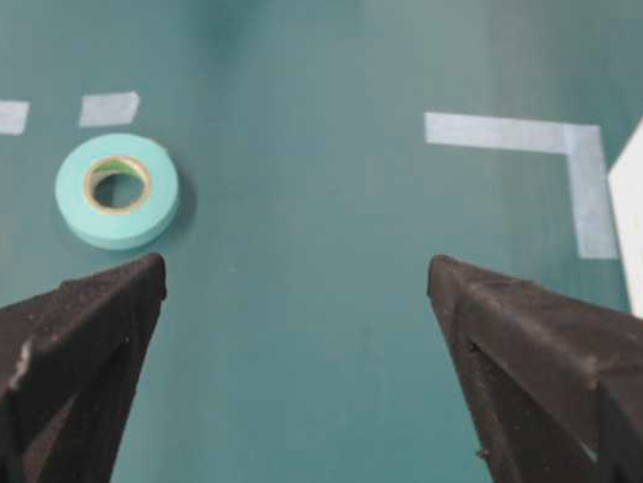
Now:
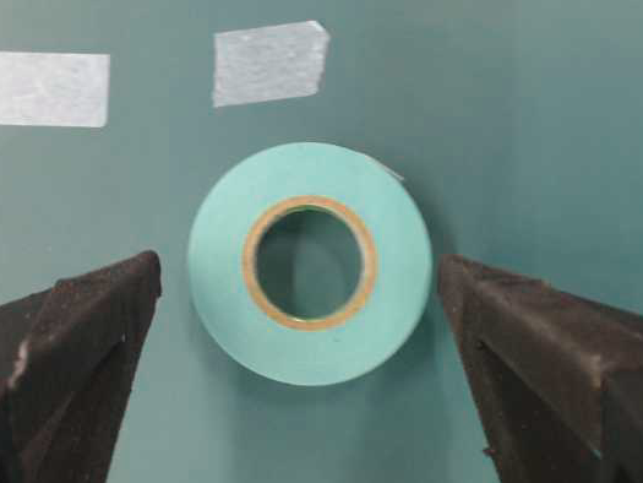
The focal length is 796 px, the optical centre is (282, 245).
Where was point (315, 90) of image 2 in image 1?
[131, 121]
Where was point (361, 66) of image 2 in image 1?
[154, 112]
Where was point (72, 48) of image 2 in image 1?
[10, 99]
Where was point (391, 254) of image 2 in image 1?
[158, 181]
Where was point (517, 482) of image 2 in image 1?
on the gripper
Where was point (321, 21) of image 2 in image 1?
[137, 92]
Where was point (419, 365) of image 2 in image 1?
[174, 244]
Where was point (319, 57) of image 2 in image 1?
[134, 107]
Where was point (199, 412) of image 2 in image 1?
[54, 265]
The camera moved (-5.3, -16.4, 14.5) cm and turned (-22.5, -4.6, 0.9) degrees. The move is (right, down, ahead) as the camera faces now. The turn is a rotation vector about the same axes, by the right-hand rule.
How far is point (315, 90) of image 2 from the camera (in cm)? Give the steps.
Match in image 1: (131, 121)
Lens distortion: small
Without the rotation = (131, 121) rotated by (22.5, 4.6, -0.9) degrees = (174, -233)
Disparity in y = -233 - 90 = -323 px
Pixels from centre = -233 - 245 = -478 px
Depth = (focal length × move down - pixels from centre × move ahead) / disparity = (796 × (-16.4) - (-478) × 14.5) / (-323) = (-13054.4 - (-6931)) / (-323) = -6123.4 / (-323) = 19.0 cm
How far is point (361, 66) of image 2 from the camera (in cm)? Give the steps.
Match in image 1: (154, 112)
Lens distortion: small
Without the rotation = (154, 112) rotated by (22.5, 4.6, -0.9) degrees = (199, -247)
Disparity in y = -247 - 66 = -313 px
Pixels from centre = -247 - 245 = -492 px
Depth = (focal length × move down - pixels from centre × move ahead) / disparity = (796 × (-16.4) - (-492) × 14.5) / (-313) = (-13054.4 - (-7134)) / (-313) = -5920.4 / (-313) = 18.9 cm
